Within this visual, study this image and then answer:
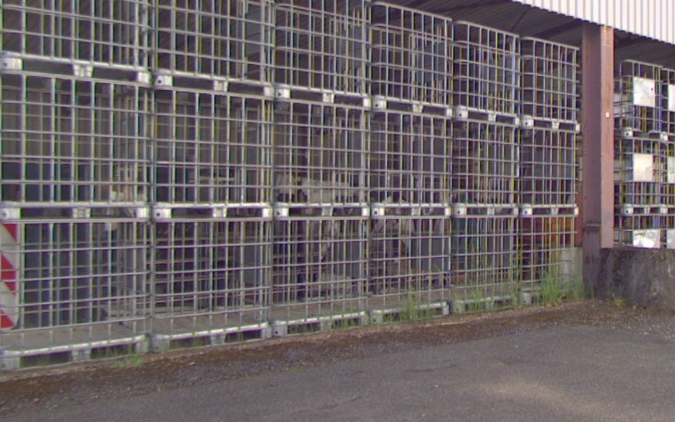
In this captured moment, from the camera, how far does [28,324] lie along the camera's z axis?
852 centimetres

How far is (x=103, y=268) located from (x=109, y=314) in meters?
0.46

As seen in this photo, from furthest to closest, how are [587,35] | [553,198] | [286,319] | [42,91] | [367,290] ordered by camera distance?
[553,198]
[587,35]
[367,290]
[286,319]
[42,91]

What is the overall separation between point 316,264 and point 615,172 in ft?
20.5

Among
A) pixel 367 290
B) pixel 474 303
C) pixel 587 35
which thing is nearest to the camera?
pixel 474 303

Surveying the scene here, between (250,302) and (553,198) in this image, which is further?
(553,198)

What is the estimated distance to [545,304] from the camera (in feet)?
31.8

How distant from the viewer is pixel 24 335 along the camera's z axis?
7.09m

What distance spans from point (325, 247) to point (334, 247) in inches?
62.4

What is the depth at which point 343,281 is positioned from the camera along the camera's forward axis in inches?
333

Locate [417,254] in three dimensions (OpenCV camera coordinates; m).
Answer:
(0.93, 0.48, 8.60)

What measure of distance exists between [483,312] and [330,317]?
2.20 metres

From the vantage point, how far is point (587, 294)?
10.4 meters

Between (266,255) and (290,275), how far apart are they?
977 millimetres

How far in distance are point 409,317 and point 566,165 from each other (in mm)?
3510

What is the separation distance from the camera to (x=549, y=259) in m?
9.99

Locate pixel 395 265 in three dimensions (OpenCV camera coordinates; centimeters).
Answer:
(77, 67, 976)

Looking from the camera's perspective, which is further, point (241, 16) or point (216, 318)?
point (216, 318)

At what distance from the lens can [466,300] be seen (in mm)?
9074

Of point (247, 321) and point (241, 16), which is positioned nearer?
point (241, 16)

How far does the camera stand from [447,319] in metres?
8.73

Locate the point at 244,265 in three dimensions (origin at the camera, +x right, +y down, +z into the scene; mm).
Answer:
(-933, 546, 8016)

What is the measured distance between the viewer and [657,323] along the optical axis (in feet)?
27.6
